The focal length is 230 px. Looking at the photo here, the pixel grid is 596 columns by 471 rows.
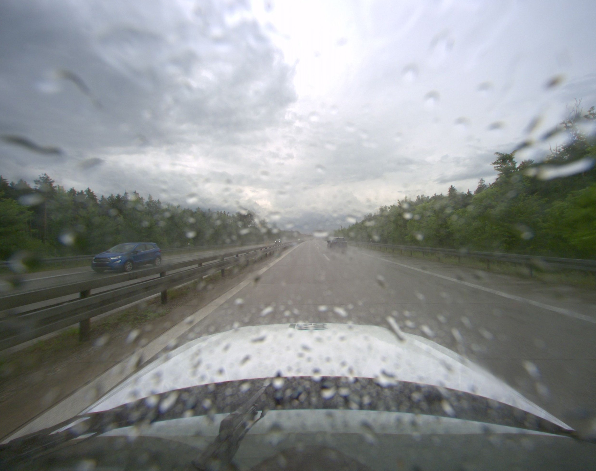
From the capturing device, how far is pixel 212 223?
156 feet

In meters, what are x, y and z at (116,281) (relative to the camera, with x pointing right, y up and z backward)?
(-3.32, -0.84, -4.35)

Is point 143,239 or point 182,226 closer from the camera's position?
point 143,239

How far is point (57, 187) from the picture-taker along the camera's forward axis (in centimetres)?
1918

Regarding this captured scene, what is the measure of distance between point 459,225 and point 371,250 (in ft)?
48.0

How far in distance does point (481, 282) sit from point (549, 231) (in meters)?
6.76

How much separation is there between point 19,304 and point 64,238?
21.7m

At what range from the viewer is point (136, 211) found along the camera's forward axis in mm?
26329

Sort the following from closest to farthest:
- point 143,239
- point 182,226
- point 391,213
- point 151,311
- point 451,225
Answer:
point 151,311
point 451,225
point 143,239
point 391,213
point 182,226

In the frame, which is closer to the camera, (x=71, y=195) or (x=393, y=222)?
(x=71, y=195)

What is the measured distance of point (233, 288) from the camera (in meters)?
7.11

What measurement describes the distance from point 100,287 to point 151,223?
28.4 meters

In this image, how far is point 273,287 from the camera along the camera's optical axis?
23.5 feet

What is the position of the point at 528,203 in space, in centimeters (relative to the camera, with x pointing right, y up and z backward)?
(1211, 167, -1183)

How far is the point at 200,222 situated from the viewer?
133ft

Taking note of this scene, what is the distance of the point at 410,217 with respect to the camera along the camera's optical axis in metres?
25.2

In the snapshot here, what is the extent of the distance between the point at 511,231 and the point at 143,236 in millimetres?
32278

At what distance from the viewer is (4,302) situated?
110 inches

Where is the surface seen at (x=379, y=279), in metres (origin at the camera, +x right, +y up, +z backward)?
(2.94, -1.54, -8.24)

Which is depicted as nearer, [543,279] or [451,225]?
[543,279]

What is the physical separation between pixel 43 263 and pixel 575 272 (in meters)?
27.0

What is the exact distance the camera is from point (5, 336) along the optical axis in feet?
8.66

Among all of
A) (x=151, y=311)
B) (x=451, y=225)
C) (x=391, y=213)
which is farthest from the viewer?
(x=391, y=213)
